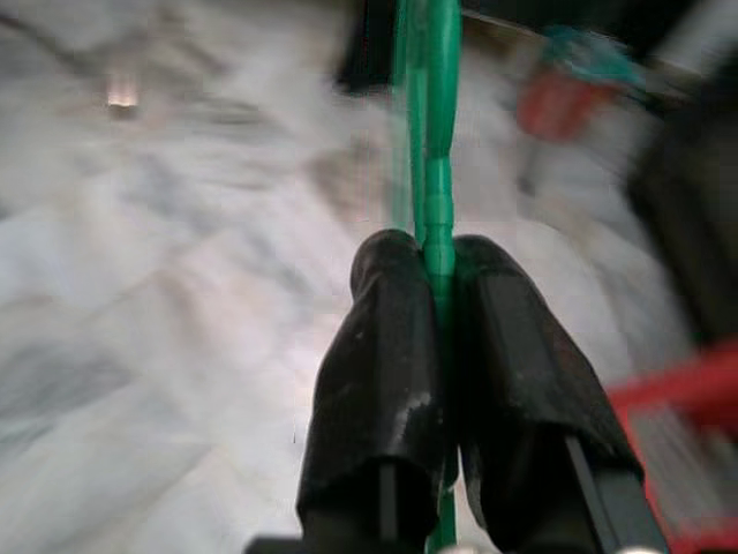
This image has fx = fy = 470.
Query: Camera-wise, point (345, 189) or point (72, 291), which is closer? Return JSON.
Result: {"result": "point (72, 291)"}
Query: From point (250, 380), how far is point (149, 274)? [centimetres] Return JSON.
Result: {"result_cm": 27.6}
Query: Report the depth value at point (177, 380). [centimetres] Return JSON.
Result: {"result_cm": 78.6}
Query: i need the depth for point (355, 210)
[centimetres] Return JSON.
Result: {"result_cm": 104.3}
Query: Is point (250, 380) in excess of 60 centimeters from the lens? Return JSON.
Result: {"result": true}
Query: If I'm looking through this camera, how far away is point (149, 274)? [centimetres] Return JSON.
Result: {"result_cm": 85.4}
